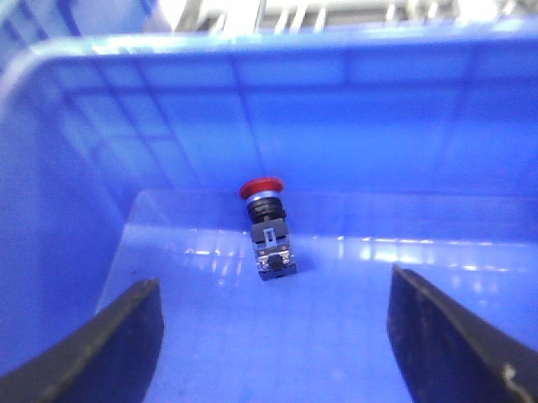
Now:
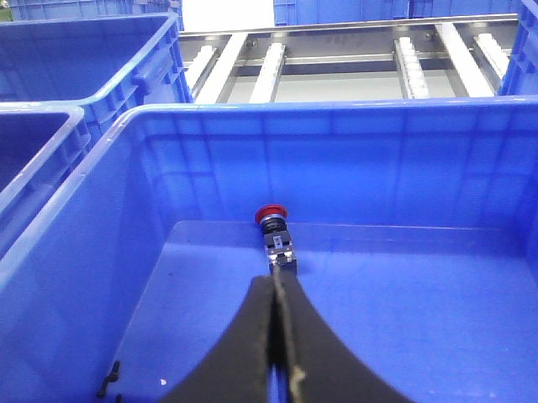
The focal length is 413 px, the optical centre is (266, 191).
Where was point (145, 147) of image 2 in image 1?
[64, 107]
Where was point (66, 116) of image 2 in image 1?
out of view
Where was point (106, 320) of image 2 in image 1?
hidden
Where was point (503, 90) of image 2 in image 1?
out of view
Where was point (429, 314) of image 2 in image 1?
hidden
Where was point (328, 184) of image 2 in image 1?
[341, 149]
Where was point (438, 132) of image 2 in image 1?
[526, 78]
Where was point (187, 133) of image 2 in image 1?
[122, 87]
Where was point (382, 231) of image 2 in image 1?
[416, 204]
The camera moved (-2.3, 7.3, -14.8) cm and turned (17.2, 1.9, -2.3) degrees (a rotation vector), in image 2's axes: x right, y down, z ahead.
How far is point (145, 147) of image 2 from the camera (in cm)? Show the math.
Same point in image 1: (64, 107)
Lens distortion: small
Without the rotation = (64, 107) rotated by (-17.2, -1.9, 2.3) degrees = (52, 224)
Parallax in x = 52 - 145 = -93 px
Pixels from centre = 52 - 266 = -214 px
Depth = (focal length * move right - pixels from centre * move ahead) / parallax = (413 * (-2.3) - (-214) * (-14.8)) / (-93) = (-949.9 - 3167.2) / (-93) = -4117.1 / (-93) = 44.3 cm
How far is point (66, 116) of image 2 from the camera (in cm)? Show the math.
Same point in image 1: out of view, so can't triangulate
Depth by eye: about 44.8 cm
